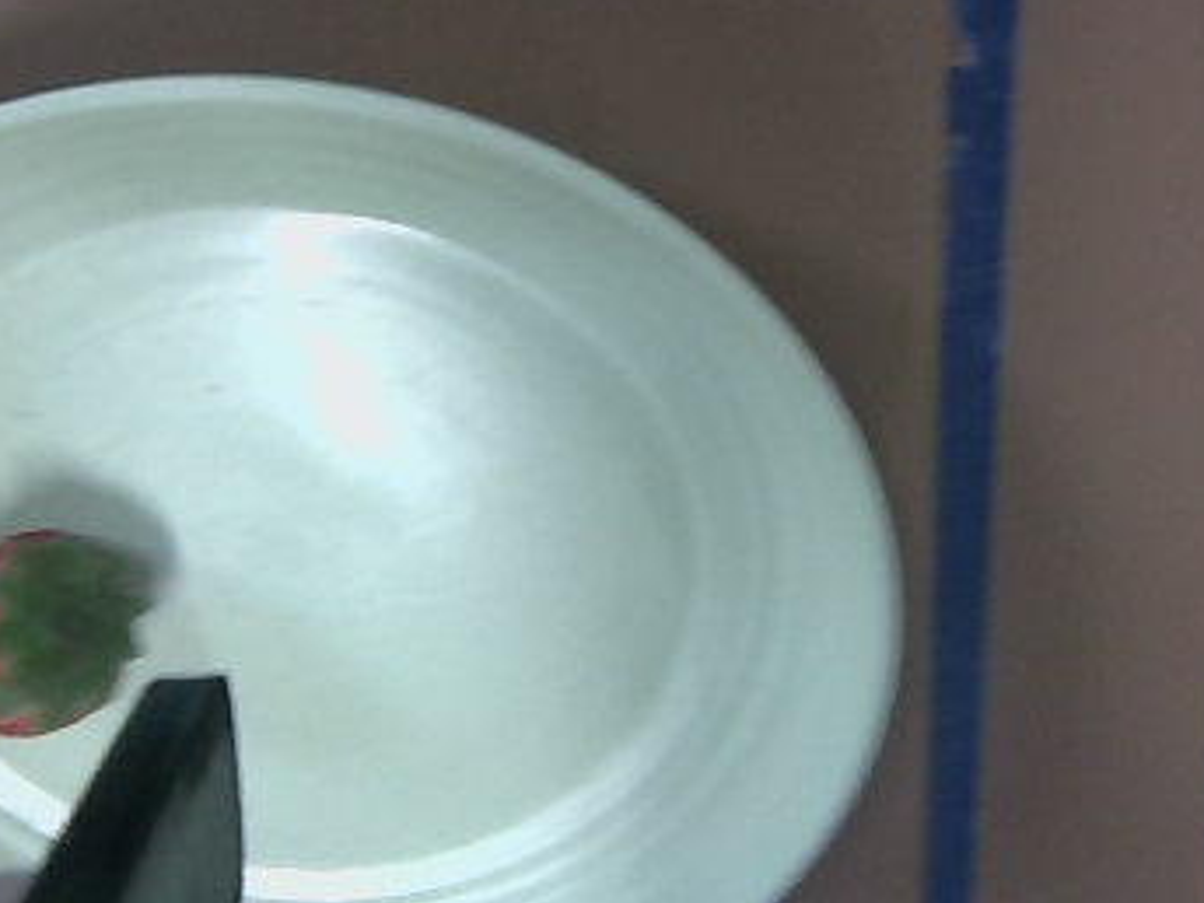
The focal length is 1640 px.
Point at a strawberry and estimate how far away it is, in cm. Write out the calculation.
Location: (36, 624)
Edges: (12, 734), (62, 533)
Size in pixels = sqrt((62 - 12)**2 + (734 - 533)**2) = 207 px
Real size ~ 3.1 cm
Distance = focal length * real size / size in pixels = 1640 * 3.1 / 207 = 24.6 cm
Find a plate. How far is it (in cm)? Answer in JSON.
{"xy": [474, 467], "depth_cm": 26.0}
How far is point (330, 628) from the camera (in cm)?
27.6
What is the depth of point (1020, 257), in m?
0.248
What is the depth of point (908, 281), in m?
0.250
